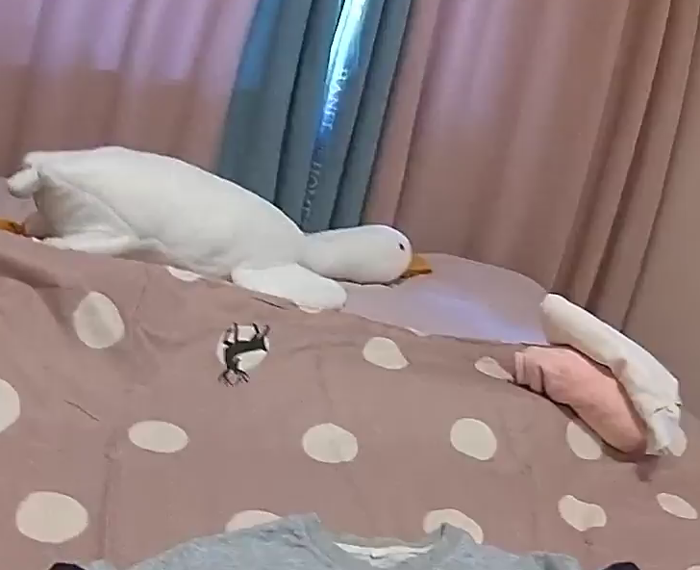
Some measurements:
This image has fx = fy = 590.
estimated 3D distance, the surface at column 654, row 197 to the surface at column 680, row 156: 0.17 metres
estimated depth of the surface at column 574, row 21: 1.49 metres
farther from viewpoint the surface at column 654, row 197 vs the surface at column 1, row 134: The surface at column 654, row 197
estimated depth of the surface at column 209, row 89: 1.43 metres
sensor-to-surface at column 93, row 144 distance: 1.41 metres
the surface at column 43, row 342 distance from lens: 0.64 metres
